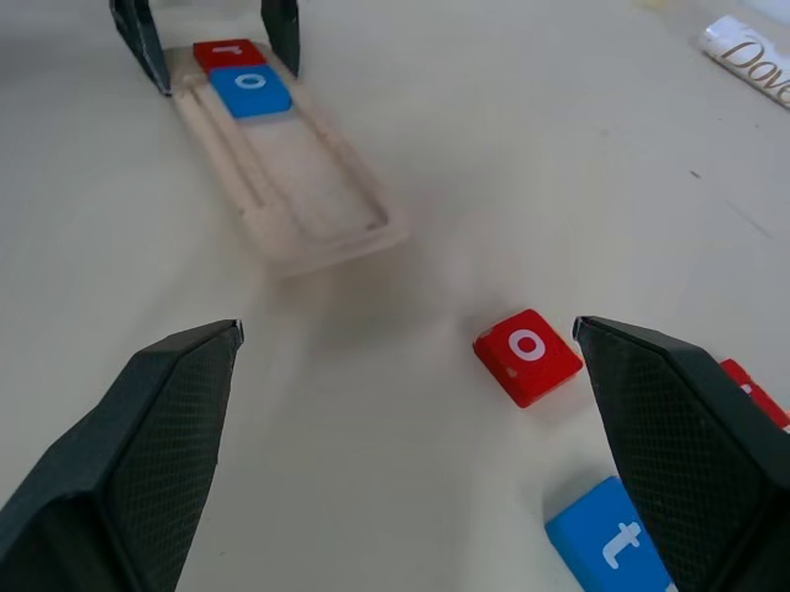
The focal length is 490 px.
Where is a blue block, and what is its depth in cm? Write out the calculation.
Position in the image: (253, 91)
Edge pixels: (219, 94), (285, 87)
Span in the image = √((285 − 219)² + (94 − 87)²) = 66 px
Real span ≈ 3.2 cm
Depth = focal length × real span ÷ span in the image = 490 × 3.2 ÷ 66 = 23.8 cm
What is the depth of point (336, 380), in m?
0.169
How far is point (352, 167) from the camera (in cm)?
22.0
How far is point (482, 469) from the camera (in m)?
0.159
